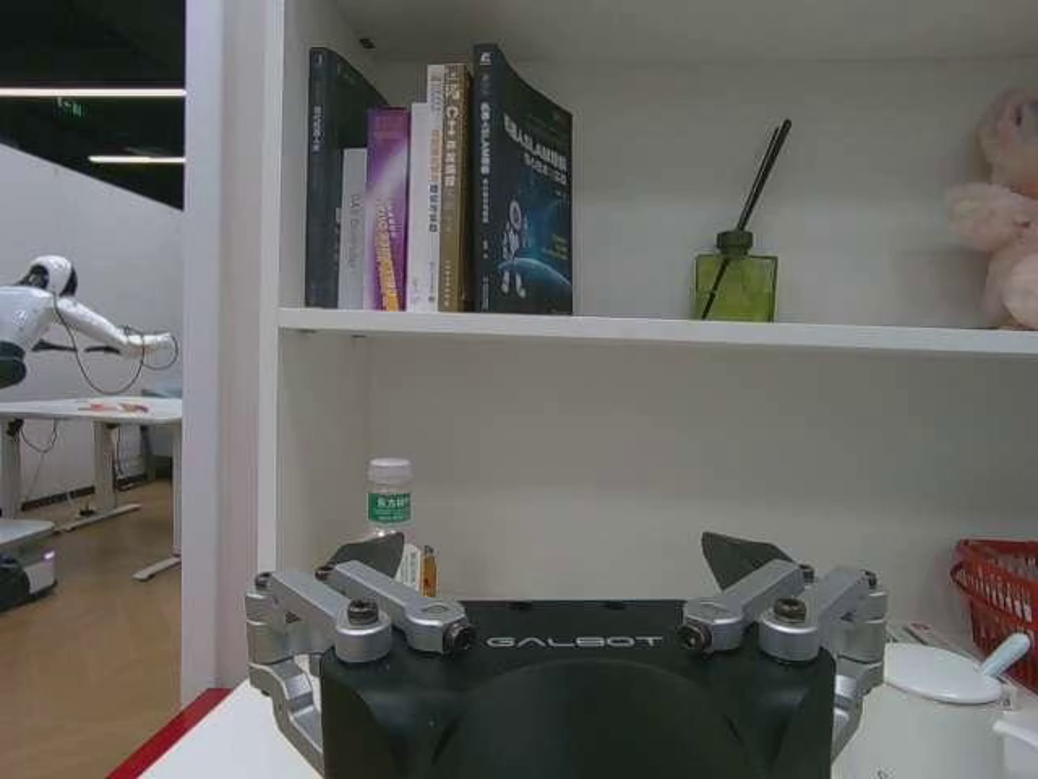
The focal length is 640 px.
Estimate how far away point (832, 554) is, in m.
0.769
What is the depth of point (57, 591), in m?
2.731
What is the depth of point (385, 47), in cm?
75.4
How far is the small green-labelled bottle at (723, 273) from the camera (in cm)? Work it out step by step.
Real span: about 9.0 cm
Edges: (695, 272), (776, 277)
Apparent span = sqrt((776 - 695)^2 + (277 - 272)^2) = 81 px
Depth = focal length * real span / apparent span = 640 * 9.0 / 81 = 71.1 cm
